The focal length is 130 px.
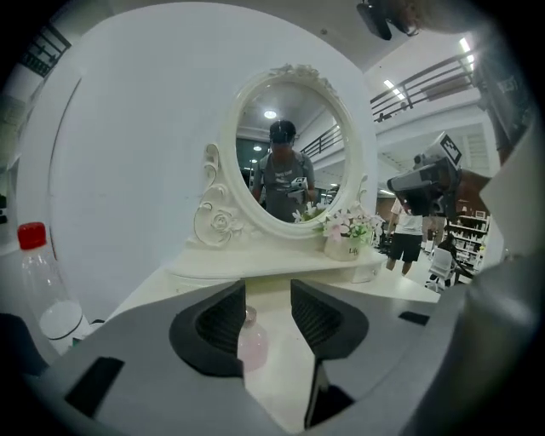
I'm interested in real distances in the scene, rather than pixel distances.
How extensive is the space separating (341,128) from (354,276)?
599mm

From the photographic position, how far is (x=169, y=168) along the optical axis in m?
0.316

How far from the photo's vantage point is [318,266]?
343 millimetres

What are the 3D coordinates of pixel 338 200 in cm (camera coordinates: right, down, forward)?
(26.8, -7.0, 48.4)

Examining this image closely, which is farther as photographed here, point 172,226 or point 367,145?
point 367,145

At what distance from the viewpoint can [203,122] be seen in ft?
1.039

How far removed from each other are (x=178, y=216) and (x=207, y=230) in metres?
0.103

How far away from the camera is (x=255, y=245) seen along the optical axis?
40.5 centimetres

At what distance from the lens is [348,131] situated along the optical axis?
0.446 meters

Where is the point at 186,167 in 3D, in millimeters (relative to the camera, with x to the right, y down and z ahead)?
(-254, -150, 328)

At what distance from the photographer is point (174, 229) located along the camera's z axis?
345 mm

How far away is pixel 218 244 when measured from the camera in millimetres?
373

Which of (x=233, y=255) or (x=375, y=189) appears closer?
(x=233, y=255)

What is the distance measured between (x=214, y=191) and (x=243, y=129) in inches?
9.39

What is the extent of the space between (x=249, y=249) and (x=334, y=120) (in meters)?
0.637

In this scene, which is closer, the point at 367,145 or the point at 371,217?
the point at 371,217

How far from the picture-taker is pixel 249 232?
0.395 meters
